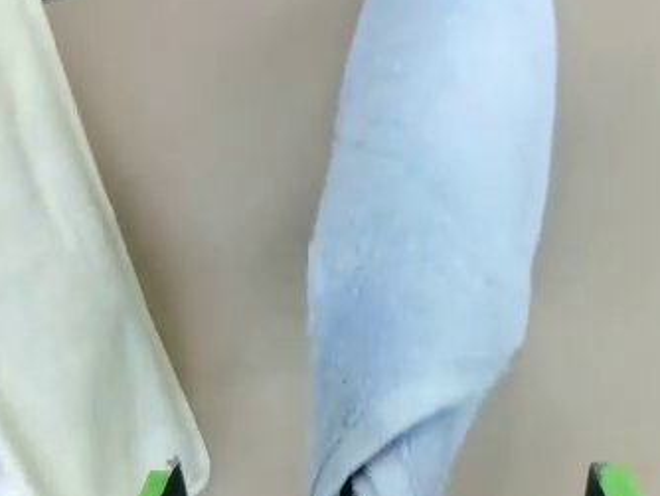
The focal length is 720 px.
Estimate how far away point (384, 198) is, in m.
0.19
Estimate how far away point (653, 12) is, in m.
0.29
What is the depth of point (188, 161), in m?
0.31
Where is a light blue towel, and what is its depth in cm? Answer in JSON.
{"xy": [435, 192], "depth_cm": 18.4}
